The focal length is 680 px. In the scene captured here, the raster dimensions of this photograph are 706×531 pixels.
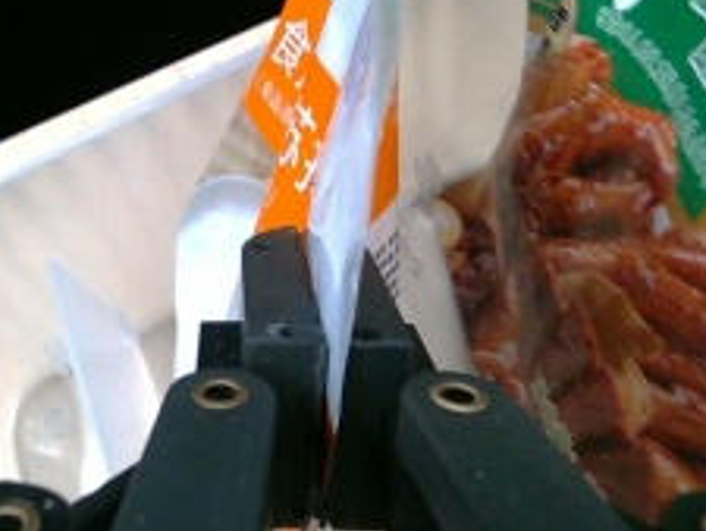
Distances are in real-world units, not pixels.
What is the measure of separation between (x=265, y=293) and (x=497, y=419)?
0.110ft

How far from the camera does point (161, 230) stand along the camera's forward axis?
217mm

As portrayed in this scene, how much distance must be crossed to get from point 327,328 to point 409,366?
1.0cm

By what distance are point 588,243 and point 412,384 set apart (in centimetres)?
10.7

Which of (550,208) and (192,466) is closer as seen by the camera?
(192,466)

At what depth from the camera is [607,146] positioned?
0.551ft

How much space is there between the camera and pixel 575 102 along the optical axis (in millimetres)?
180

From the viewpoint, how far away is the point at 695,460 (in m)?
0.14

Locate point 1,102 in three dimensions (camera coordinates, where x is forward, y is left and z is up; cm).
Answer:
(80.7, 45.0, 21.0)

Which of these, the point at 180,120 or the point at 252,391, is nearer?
the point at 252,391

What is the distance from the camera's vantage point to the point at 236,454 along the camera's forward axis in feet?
0.20

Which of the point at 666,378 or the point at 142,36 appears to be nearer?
the point at 666,378

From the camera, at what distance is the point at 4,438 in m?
0.23

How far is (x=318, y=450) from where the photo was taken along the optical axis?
0.271 feet

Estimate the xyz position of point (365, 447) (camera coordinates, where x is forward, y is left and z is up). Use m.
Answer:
(0.080, -0.001, -0.021)

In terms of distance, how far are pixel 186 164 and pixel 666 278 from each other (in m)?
0.13

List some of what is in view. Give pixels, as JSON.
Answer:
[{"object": "packet", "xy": [337, 76]}]

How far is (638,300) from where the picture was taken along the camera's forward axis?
0.15 m
